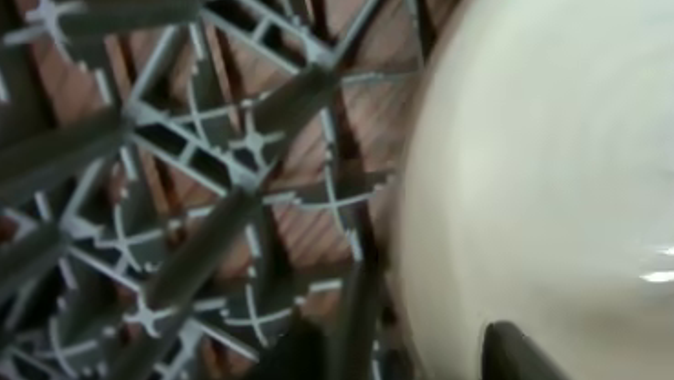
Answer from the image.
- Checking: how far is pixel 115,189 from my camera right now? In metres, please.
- Approximately 0.233 metres.
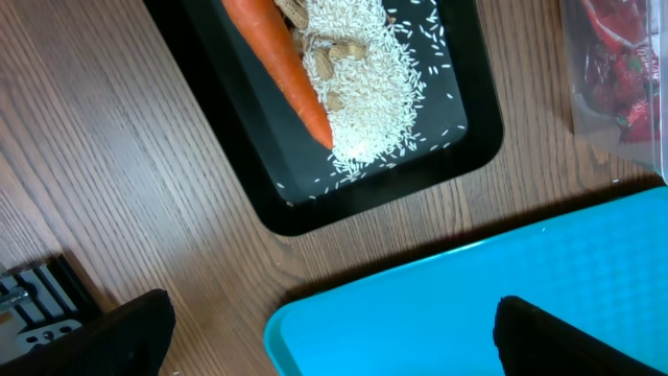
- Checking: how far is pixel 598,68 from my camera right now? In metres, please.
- Approximately 0.227 metres.
